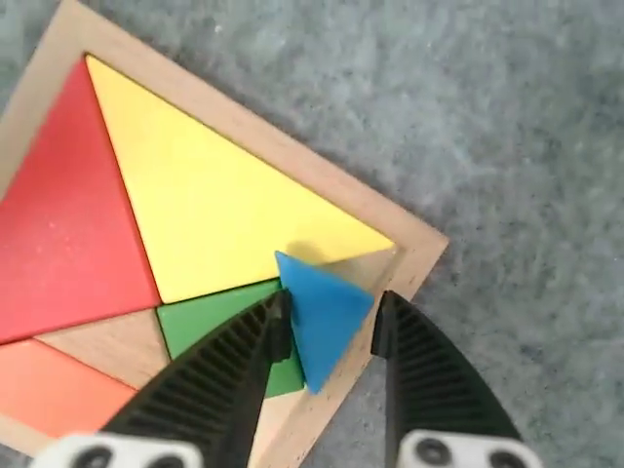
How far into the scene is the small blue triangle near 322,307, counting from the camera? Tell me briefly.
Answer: Maybe 12.3 cm.
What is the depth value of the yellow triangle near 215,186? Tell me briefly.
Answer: Somewhere near 12.4 cm.
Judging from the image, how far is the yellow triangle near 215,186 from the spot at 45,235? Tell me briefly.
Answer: roughly 4.9 cm
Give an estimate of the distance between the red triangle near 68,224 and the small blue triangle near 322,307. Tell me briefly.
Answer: About 7.4 cm.
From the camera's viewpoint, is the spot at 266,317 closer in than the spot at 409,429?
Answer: No
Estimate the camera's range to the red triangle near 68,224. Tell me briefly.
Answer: Roughly 12.4 cm from the viewpoint.
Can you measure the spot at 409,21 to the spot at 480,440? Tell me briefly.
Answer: About 10.7 cm, straight-line.
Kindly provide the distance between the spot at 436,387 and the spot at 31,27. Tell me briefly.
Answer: Roughly 13.7 cm.
